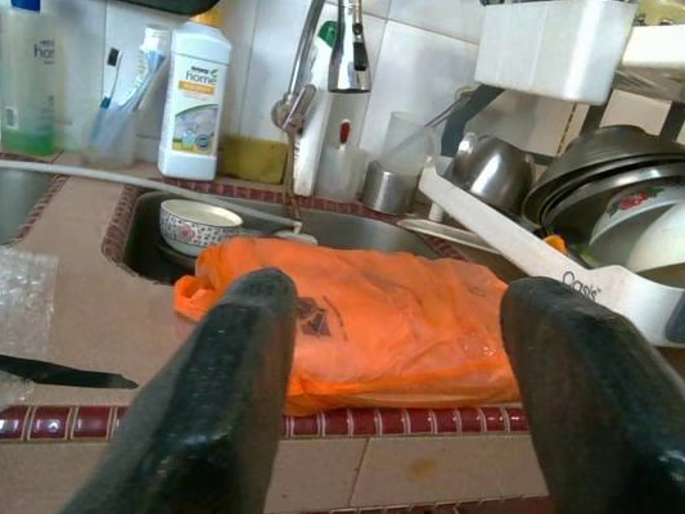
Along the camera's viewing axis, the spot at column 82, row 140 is 27.0in out.
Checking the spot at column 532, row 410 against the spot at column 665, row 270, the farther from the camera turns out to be the spot at column 665, row 270.
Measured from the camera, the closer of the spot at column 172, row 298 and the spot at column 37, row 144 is the spot at column 172, row 298.
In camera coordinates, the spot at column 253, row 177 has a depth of 31.8in.
